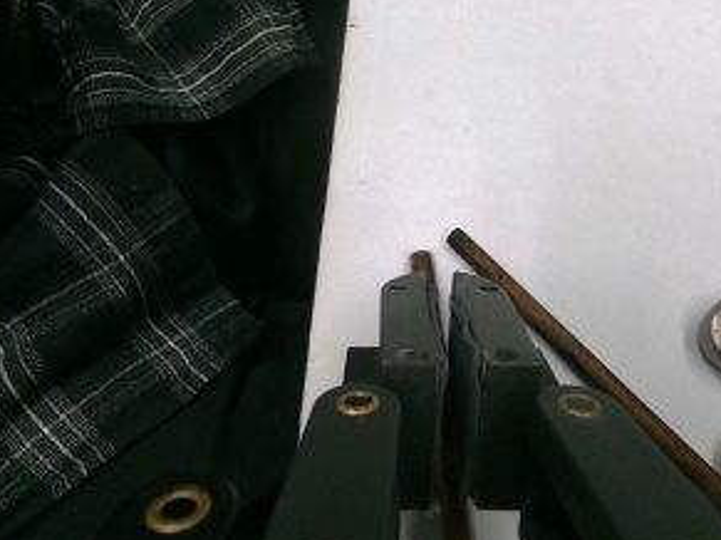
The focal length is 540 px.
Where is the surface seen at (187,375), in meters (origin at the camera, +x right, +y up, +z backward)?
(-0.065, -0.040, -0.207)

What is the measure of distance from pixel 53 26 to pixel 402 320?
20.4 cm

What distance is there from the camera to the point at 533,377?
2.70 inches

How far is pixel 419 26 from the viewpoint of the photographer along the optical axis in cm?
14.1

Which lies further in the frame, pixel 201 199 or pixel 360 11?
pixel 201 199

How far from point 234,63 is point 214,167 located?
0.045 meters

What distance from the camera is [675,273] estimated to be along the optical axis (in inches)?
4.40

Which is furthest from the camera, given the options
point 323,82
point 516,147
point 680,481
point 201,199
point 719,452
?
point 323,82

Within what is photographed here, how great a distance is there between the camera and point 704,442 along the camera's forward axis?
3.85 inches

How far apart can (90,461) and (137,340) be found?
4.5 centimetres

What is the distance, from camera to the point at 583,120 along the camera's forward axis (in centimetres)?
12.8

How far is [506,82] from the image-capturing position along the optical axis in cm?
13.3

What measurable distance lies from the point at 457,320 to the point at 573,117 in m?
0.073

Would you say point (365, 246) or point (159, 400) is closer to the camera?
point (365, 246)

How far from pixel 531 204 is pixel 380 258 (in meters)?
0.036

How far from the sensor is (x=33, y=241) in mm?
183

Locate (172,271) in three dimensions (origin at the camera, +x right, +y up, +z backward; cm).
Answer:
(-7.2, 0.0, -21.1)

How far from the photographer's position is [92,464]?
0.603 ft

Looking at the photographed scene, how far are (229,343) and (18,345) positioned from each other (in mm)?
71

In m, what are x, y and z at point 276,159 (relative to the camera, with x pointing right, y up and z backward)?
(-0.037, 0.049, -0.243)

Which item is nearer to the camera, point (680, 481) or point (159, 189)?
point (680, 481)

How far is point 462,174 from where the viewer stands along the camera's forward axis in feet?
0.405

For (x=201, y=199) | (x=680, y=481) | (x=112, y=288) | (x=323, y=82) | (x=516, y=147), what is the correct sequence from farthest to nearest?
(x=323, y=82) > (x=201, y=199) > (x=112, y=288) > (x=516, y=147) > (x=680, y=481)
